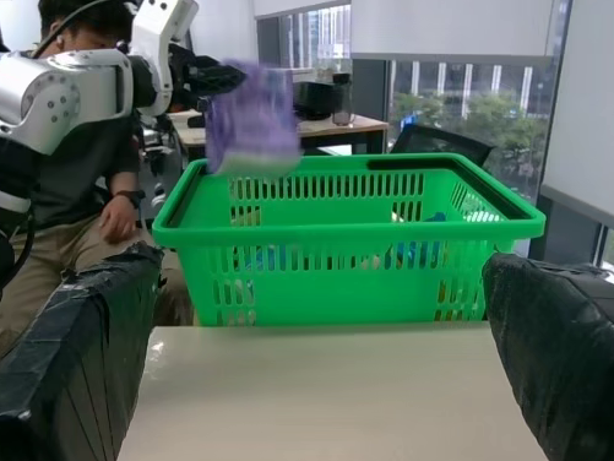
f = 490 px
Q1. Depth of the spot at pixel (202, 109) from the viewer?
A1. Roughly 521 mm

Q2. is the spot at pixel (118, 166) more distant from the lens than the spot at pixel (557, 358)
Reply YES or NO.
A2. YES

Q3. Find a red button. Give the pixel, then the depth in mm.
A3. I don't see a red button.

Q4. If you measured straight from the spot at pixel (275, 196) to the tissue pack at (251, 118) with a ruler, what would you get?
A4. Roughly 184 mm

